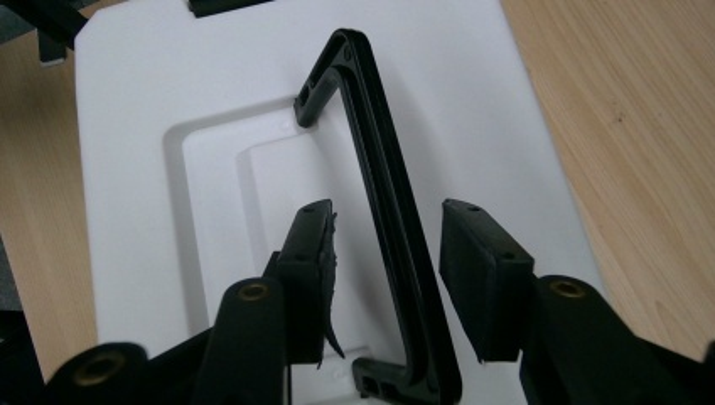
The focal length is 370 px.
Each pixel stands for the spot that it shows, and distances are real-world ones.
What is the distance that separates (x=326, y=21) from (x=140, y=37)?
0.083 metres

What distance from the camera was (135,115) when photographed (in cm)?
15.4

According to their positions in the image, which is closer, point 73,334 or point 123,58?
point 123,58

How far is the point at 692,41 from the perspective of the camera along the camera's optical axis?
290 mm

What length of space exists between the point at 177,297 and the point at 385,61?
127mm

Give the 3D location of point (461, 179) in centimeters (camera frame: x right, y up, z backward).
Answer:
(4.2, 1.0, -14.7)

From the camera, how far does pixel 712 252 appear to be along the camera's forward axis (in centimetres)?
25.9

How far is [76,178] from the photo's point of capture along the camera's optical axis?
29.8 cm

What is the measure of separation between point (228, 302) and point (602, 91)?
32.7 cm

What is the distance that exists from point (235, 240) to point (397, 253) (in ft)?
0.264

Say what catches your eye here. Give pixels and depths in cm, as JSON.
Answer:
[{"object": "white lid", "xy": [135, 169], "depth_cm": 14.9}]

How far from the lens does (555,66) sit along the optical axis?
292 mm

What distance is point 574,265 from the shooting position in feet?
0.437

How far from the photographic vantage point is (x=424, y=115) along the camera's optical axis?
15.3 cm

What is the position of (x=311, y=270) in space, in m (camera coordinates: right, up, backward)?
(-0.009, -0.013, -0.073)

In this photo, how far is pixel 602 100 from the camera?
285 millimetres

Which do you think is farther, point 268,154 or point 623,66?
point 623,66
